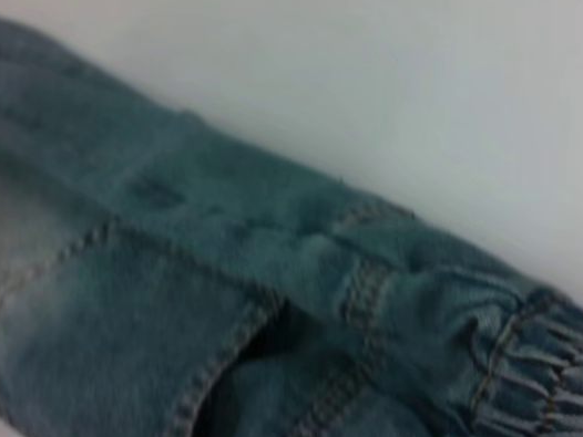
- Which one is less deep in the scene, the spot at x=215, y=291 or the surface at x=53, y=168?
- That's the spot at x=215, y=291.
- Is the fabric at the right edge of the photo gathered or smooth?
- Gathered
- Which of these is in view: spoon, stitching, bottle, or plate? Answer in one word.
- Stitching
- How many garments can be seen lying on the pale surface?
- One
- Estimate the extra distance from the camera to the surface at x=172, y=34 compared with the surface at x=204, y=278. In millimeters, please.
- That's about 132 mm.
